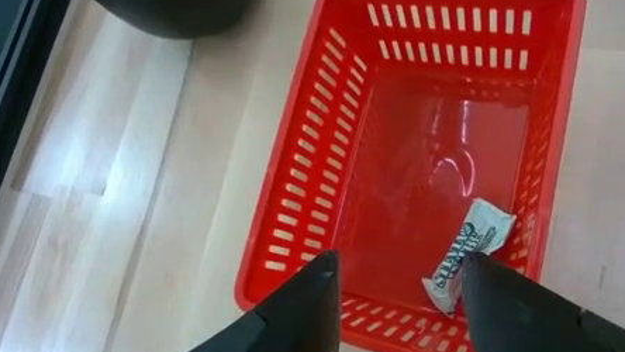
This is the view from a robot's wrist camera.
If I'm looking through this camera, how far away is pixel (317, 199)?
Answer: 22.4 centimeters
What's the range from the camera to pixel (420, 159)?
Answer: 22.8 centimeters
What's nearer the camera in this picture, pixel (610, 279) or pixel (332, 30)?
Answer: pixel (610, 279)
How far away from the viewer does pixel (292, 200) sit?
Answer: 20.7 centimeters
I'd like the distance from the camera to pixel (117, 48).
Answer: 34.0 centimeters
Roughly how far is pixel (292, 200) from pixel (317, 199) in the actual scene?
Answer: 2.0 centimeters
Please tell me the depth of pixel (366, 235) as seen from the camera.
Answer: 22.8 centimeters
